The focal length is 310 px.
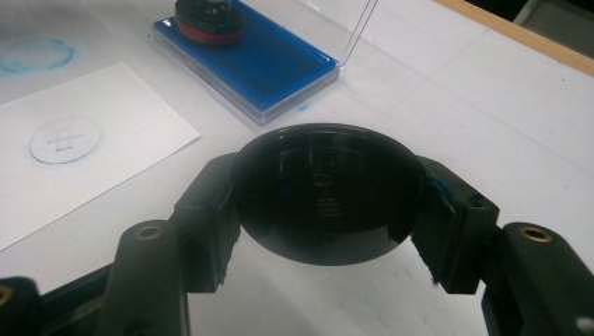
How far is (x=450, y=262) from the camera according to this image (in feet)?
0.24

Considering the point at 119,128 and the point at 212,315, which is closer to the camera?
the point at 212,315

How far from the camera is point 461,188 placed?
77mm

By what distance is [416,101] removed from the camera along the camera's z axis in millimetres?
252

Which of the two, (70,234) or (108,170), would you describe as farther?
(108,170)

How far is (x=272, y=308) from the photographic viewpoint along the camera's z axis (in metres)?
0.15

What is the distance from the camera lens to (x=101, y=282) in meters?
0.06

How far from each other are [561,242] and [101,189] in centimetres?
19.9

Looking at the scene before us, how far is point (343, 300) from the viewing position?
15.2cm

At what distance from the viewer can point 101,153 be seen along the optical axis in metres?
0.19

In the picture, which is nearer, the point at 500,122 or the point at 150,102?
the point at 150,102

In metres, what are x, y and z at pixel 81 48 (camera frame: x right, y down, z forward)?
(-0.174, -0.097, 0.245)

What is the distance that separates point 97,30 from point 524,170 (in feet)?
1.19

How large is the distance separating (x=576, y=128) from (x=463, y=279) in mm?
274

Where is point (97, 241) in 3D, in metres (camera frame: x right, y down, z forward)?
(-0.102, 0.038, 0.155)

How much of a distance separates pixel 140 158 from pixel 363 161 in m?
0.15

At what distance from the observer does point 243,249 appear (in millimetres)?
161

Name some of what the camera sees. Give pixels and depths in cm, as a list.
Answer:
- white paper (84, 161): 18.2 cm
- cap (327, 192): 8.6 cm
